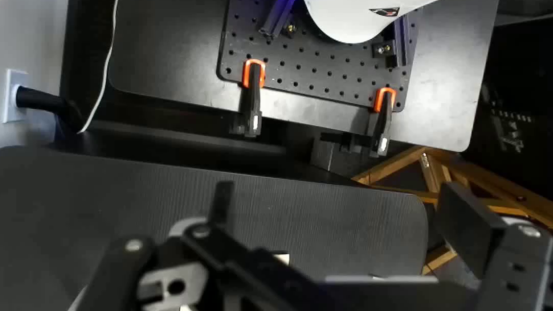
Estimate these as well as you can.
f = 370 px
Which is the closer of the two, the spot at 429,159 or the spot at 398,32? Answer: The spot at 398,32.
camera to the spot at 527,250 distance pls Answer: About 0.107 metres.
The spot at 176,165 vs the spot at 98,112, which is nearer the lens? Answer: The spot at 176,165.
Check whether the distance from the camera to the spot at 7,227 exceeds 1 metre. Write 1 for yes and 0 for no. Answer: 0
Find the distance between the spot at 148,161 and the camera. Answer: About 0.534 metres.
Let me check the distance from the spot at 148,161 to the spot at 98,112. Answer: About 0.809 metres.
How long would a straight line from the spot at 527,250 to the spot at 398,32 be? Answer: About 0.543 metres.
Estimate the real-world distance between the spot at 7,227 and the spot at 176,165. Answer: About 0.232 metres.
